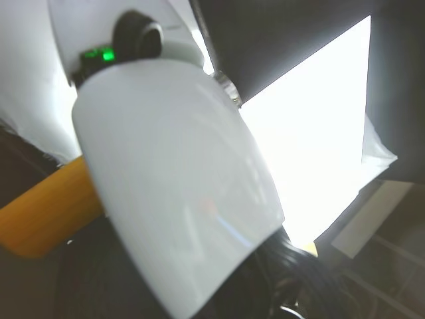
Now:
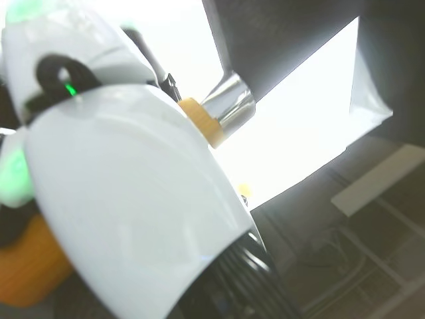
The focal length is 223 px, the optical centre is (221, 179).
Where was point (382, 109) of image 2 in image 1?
[387, 155]
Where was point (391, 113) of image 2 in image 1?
[396, 157]
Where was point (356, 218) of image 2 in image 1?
[358, 259]
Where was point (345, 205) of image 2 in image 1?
[347, 247]
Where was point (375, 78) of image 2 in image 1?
[379, 129]
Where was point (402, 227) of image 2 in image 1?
[405, 262]
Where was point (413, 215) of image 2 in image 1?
[411, 248]
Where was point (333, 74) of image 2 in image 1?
[349, 130]
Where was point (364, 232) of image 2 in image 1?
[368, 272]
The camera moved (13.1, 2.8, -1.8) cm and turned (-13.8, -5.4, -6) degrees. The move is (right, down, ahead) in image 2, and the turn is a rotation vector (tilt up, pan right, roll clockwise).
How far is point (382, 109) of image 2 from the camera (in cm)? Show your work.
Same point in image 1: (387, 155)
Lens distortion: too large to triangulate
Depth ≈ 58.9 cm
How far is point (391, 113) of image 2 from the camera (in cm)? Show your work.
Same point in image 1: (396, 157)
Lens distortion: too large to triangulate
Depth ≈ 59.6 cm
